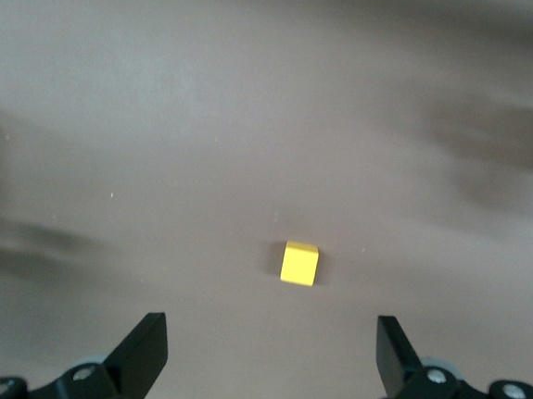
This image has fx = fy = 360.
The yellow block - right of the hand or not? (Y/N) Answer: Y.
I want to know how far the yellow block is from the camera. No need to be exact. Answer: 53cm.
